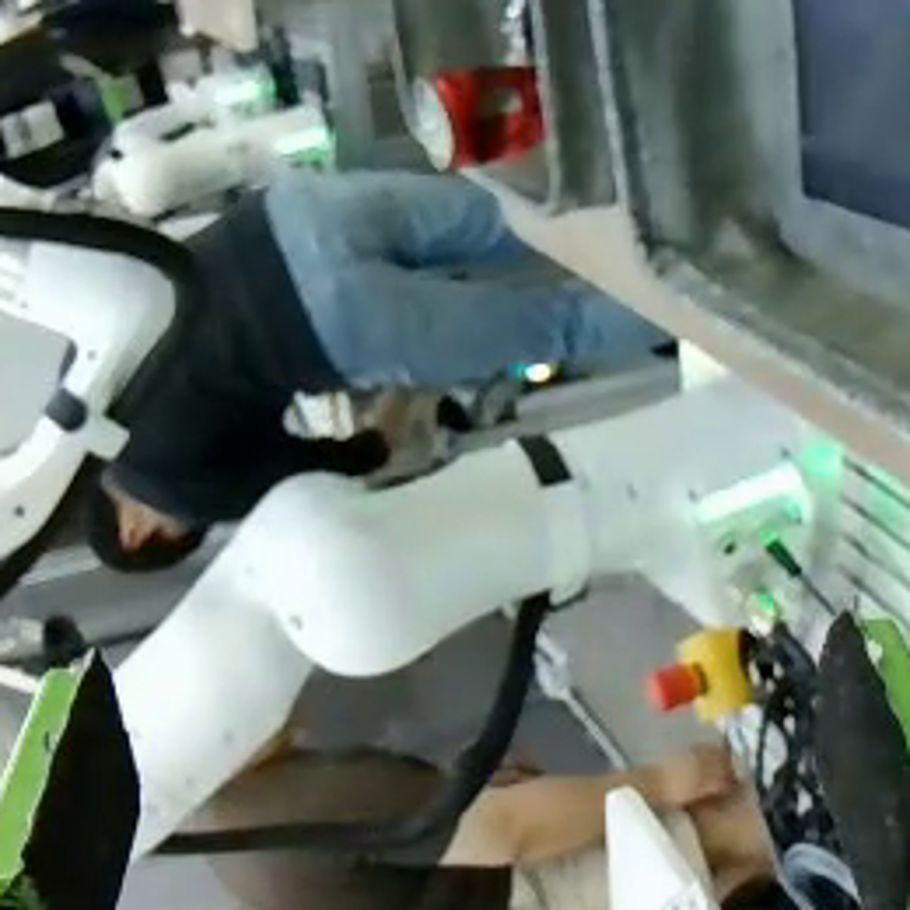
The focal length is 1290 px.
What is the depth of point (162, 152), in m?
2.35
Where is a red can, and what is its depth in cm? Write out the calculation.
Location: (477, 113)
Endpoints: (467, 68), (486, 164)
Size in pixels = sqrt((486 - 467)^2 + (164 - 68)^2) = 98 px
Physical size ≈ 5.2 cm
Depth = focal length * physical size / size in pixels = 1290 * 5.2 / 98 = 68.4 cm
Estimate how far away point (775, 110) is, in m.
0.56
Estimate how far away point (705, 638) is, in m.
1.05
